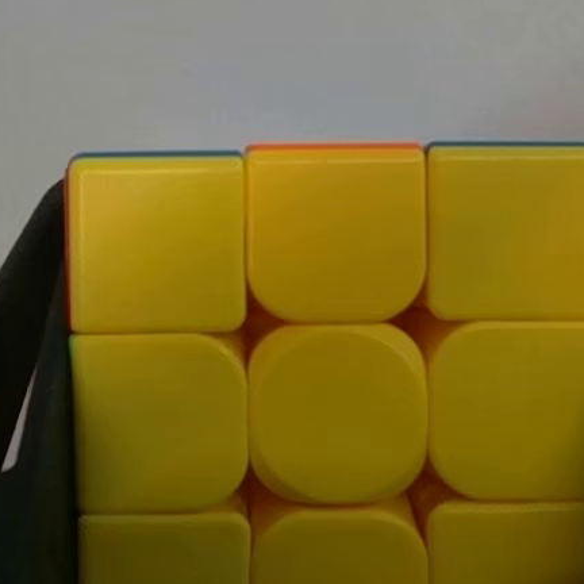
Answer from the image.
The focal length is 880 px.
From the image, the width of the cube at (153, 203) is estimated at 2.0 cm.
The estimated depth of the cube at (153, 203) from the camera is 9.6 cm.
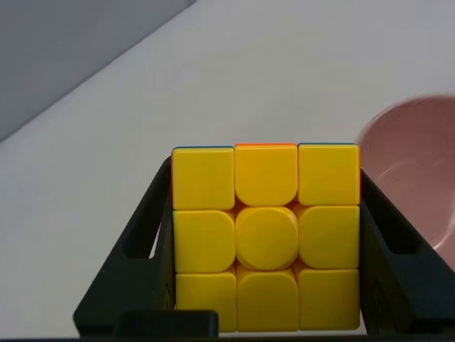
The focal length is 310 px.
The estimated depth of the cube at (202, 164) from the camera is 9.8 cm.
